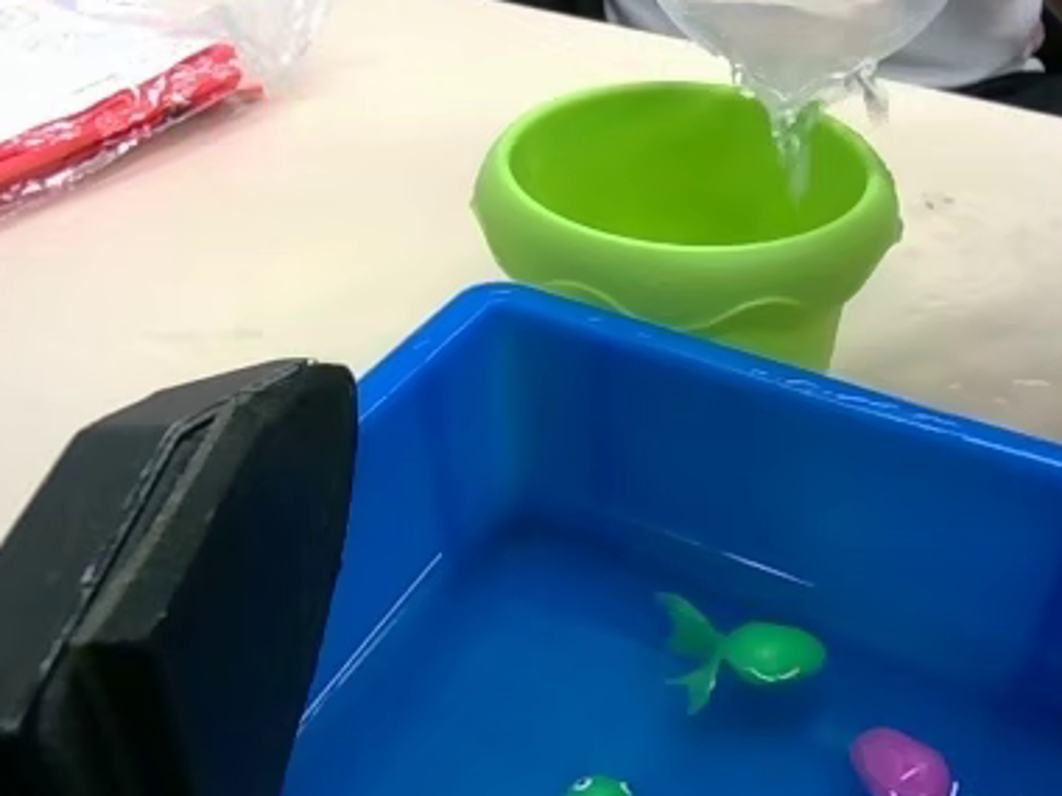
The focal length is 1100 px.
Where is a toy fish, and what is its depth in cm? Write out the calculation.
Pixel: (772, 654)
Endpoints: (681, 653), (805, 631)
Span in the image = √((805 - 681)² + (653 - 631)²) = 126 px
True span ≈ 3.2 cm
Depth = focal length × true span / span in the image = 1100 × 3.2 / 126 = 27.9 cm
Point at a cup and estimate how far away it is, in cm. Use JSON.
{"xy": [638, 199], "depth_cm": 35.7}
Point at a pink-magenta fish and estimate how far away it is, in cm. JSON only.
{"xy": [909, 780], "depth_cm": 23.8}
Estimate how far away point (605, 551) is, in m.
0.30
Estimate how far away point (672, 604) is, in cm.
28.6
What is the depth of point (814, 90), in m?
0.32
